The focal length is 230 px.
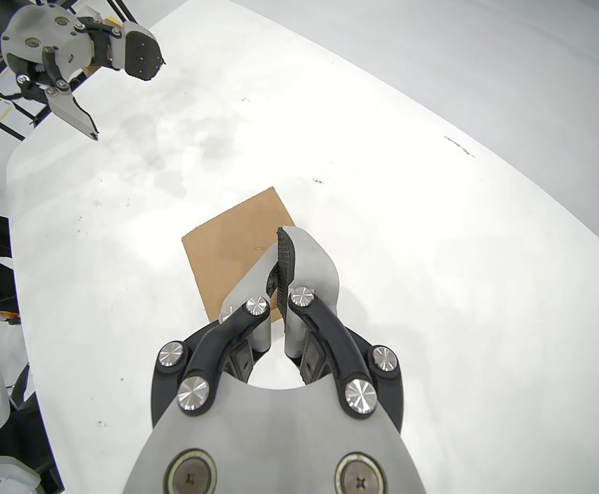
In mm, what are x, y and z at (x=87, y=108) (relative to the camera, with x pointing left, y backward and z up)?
(379, -424, 267)

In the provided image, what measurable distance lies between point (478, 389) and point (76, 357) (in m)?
0.41

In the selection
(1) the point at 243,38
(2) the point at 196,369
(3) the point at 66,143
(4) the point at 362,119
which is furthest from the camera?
(3) the point at 66,143

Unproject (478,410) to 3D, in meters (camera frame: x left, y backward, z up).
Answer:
(-0.154, -0.159, -0.128)

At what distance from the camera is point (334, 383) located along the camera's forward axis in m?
0.06

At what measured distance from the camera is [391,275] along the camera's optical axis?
20.4 centimetres

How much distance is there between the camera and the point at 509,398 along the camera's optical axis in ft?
0.51

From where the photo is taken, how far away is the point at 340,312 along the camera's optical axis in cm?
20.6

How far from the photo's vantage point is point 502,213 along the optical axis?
19.2cm

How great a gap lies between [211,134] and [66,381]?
0.36 m

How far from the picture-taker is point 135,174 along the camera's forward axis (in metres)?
0.33

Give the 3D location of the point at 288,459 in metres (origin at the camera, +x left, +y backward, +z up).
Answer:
(-0.002, -0.048, -0.047)

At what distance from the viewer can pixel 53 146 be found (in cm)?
42.0

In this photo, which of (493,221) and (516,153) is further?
(516,153)

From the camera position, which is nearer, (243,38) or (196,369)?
(196,369)

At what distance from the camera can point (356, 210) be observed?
0.754ft

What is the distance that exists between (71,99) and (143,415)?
1.011 feet

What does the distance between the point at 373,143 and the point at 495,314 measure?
0.659 feet

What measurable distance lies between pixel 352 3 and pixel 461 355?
2105 millimetres

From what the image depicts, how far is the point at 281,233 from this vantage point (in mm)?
120

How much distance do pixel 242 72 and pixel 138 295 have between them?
0.35 metres

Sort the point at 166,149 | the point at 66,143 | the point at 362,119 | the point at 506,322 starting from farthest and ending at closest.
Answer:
the point at 66,143 → the point at 166,149 → the point at 362,119 → the point at 506,322

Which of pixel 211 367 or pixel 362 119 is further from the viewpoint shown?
pixel 362 119
